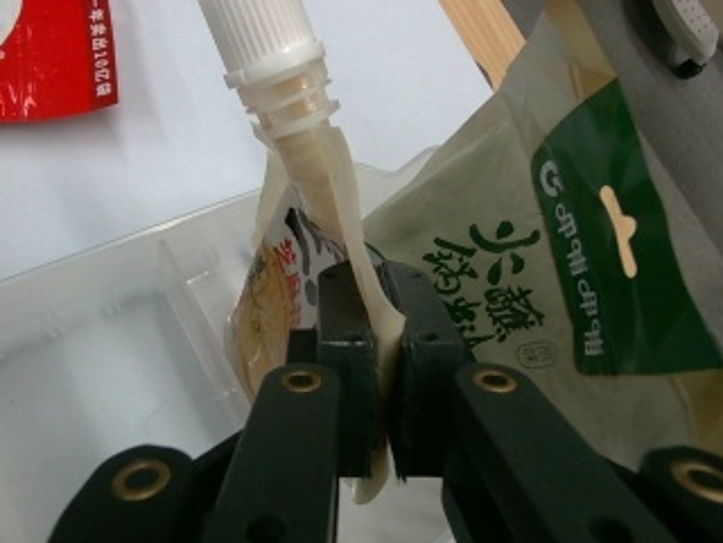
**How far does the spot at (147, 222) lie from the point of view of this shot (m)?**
0.239 metres

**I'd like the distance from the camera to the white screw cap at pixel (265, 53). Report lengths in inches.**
3.0 inches

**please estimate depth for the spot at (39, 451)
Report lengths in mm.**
195 millimetres

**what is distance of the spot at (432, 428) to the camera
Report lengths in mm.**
80 millimetres

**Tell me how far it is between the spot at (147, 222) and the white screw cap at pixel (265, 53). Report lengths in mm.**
187 millimetres

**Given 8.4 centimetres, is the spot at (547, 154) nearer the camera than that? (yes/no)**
no

